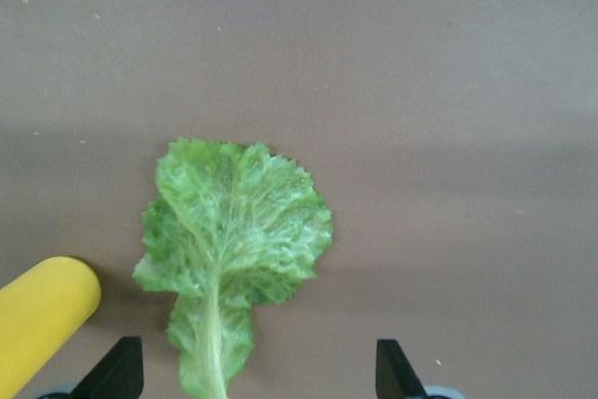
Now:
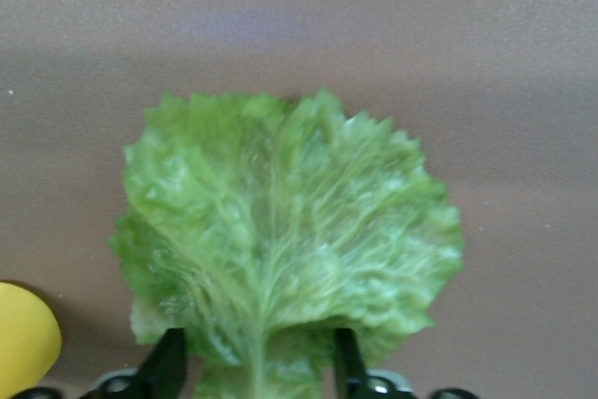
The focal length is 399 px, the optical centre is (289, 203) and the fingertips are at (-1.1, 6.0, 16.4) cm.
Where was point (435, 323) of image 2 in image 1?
[316, 274]
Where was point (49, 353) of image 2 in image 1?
[93, 302]
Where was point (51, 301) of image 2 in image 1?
[96, 269]
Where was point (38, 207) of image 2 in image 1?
[93, 208]
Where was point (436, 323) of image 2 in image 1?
[316, 274]
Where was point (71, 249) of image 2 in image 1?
[111, 233]
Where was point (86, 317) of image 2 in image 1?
[117, 278]
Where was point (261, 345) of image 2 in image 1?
[217, 284]
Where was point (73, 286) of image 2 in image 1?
[110, 258]
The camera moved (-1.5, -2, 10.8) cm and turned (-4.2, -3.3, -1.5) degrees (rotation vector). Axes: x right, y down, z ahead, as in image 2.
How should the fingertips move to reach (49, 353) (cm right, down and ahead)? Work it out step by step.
Match in image 1: (93, 302)
Lens distortion: small
Corrected for the turn = (93, 302) rotated by (4.2, 3.3, 1.5) degrees = (121, 265)
Shift in y = 265 - 353 = -88 px
Pixels from centre = 265 - 203 = 62 px
Depth = (focal length * move down - pixels from centre * move ahead) / shift = (399 * (-2) - 62 * 10.8) / (-88) = (-798 - 669.6) / (-88) = -1467.6 / (-88) = 16.7 cm
Right of the camera: about -10.2 cm
Down from the camera: about 6.4 cm
Offset = (right, down, depth) - fingertips = (-10.2, 6.4, 16.7) - (-1.1, 6.0, 16.4) = (-9.1, 0.4, 0.3) cm
Would the fingertips close on that exact spot? no
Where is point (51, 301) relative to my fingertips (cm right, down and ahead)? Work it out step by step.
Match in image 1: (96, 269)
Lens distortion: small
Corrected for the turn = (96, 269) rotated by (4.2, 3.3, 1.5) degrees = (124, 233)
Shift in x = 124 - 51 = 73 px
Pixels from centre = 124 - 289 = -165 px
Depth = (focal length * move right - pixels from centre * move ahead) / shift = (399 * (-1.5) - (-165) * 10.8) / 73 = (-598.5 - (-1782)) / 73 = 1183.5 / 73 = 16.2 cm
Right of the camera: about -9.8 cm
Down from the camera: about 4.1 cm
Offset = (right, down, depth) - fingertips = (-9.8, 4.1, 16.2) - (-1.1, 6.0, 16.4) = (-8.7, -1.9, -0.2) cm
Would the fingertips close on that exact spot? no
